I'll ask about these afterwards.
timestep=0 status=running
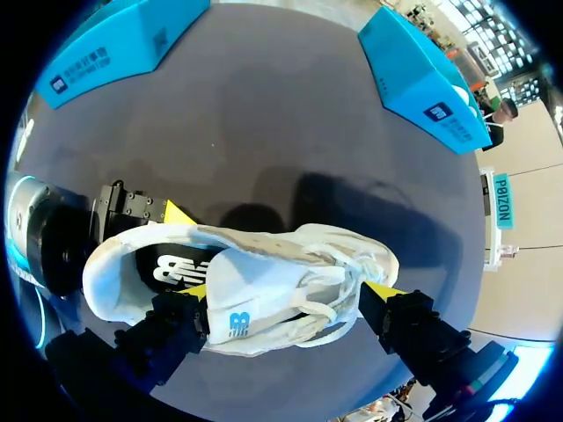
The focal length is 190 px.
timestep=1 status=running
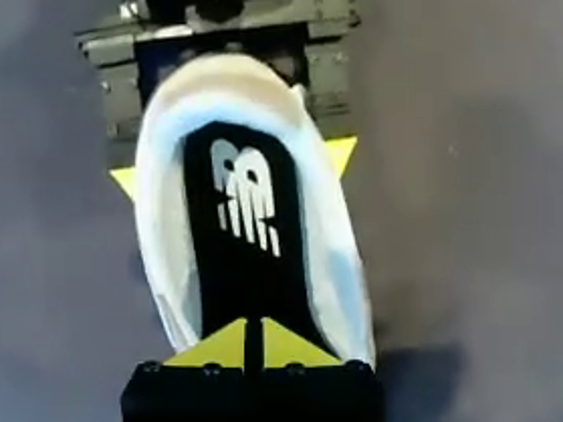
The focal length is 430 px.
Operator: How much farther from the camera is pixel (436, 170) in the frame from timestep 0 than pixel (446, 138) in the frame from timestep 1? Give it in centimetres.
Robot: 6.4 cm
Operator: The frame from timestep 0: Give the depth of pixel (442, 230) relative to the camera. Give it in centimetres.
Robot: 30.6 cm
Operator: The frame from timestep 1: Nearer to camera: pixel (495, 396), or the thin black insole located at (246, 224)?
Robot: The thin black insole located at (246, 224)
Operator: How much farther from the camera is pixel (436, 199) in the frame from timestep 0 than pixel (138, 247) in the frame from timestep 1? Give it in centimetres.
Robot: 5.7 cm
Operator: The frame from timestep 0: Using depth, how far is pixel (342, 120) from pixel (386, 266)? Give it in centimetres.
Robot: 20.9 cm
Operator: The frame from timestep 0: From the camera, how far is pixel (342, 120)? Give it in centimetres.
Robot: 24.1 cm
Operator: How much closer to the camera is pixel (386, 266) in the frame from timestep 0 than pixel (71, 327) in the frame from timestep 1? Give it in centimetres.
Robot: 8.7 cm
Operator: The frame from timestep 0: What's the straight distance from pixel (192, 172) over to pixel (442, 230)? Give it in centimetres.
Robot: 45.7 cm
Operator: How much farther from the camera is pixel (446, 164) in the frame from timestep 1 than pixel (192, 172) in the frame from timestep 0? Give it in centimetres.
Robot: 7.9 cm
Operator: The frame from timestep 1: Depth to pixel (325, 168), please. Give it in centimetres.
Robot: 16.3 cm
